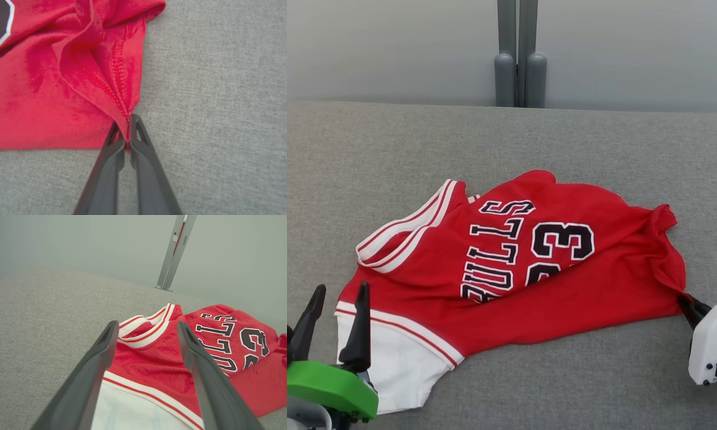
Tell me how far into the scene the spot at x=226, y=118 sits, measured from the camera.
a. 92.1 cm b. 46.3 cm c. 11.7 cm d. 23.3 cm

c.

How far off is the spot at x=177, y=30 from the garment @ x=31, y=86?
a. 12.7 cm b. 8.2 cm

a.

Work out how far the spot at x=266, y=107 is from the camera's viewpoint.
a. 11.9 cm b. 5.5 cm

a.

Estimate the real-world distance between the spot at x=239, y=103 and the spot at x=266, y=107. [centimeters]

1.6 cm

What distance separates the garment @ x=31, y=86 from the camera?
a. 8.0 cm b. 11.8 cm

b.

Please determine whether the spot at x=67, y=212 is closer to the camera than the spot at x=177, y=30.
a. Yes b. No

a.

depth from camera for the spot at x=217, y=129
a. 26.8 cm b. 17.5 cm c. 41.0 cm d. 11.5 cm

d.

